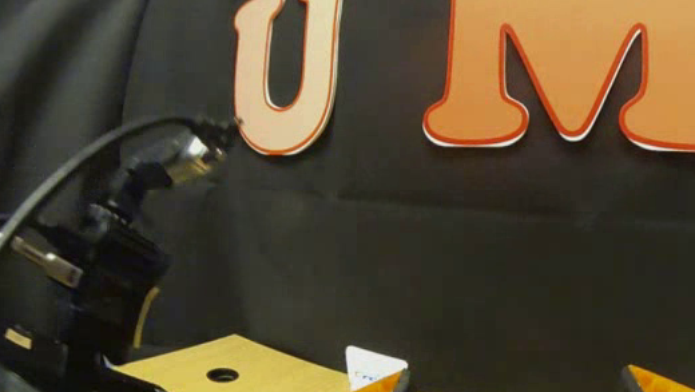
Looking at this photo, what's the depth of the point at (634, 14)? [cm] Just the number.
=> 30
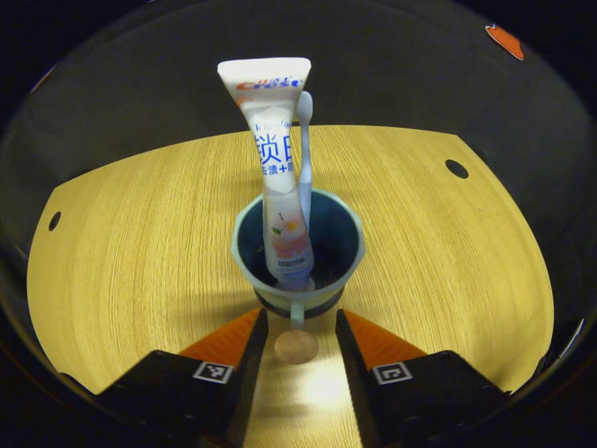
Looking at this photo, what's the depth of the wooden desktop located at (139, 233)? [cm] Just the number.
=> 26
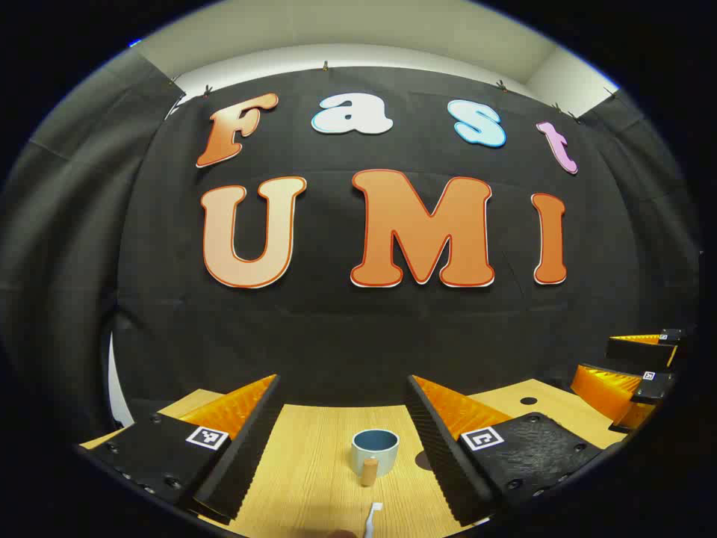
Looking at this photo, what's the depth of the point at (278, 305)? [cm] Just the number.
=> 59
